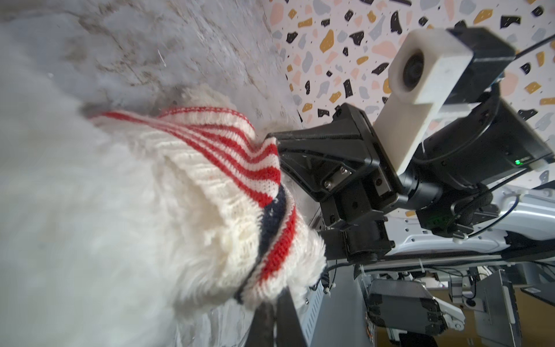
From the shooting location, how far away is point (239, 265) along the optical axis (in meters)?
0.073

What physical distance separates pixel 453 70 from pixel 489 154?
0.098m

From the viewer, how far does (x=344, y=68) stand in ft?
2.136

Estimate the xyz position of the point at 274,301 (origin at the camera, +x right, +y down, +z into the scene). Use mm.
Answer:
(0, 44, 77)

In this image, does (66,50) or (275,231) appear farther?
(66,50)

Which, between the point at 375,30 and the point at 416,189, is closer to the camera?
the point at 416,189

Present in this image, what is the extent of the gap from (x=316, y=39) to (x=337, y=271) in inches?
27.58

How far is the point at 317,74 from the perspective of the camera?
0.681 m

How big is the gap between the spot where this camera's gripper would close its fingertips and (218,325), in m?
0.139

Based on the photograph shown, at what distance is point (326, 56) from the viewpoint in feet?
2.164

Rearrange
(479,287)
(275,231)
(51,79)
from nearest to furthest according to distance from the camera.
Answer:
(275,231)
(51,79)
(479,287)

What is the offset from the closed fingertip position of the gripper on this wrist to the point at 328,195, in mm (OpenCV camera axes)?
(52, -39, 89)

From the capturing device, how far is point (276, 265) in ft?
0.255

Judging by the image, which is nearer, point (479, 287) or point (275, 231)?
point (275, 231)

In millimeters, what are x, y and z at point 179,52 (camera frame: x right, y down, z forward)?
(-120, -154, 246)

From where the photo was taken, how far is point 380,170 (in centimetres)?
15.8

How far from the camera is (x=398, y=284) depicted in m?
0.820

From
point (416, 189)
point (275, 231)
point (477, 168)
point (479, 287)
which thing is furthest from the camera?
point (479, 287)

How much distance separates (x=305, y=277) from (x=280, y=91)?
53.1 cm

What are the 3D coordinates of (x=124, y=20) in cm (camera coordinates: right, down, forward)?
(-14.8, -15.0, 19.3)

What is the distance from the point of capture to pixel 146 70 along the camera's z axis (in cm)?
19.8

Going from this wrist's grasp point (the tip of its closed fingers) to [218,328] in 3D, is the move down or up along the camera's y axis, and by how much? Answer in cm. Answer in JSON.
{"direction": "down", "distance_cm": 8.4}

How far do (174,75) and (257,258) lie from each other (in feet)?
0.779

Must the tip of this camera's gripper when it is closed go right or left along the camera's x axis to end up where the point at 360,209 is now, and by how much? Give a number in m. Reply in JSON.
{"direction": "right", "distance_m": 0.074}

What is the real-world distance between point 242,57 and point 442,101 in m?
0.380

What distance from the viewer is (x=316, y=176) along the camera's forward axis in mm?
182

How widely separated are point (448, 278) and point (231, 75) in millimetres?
835
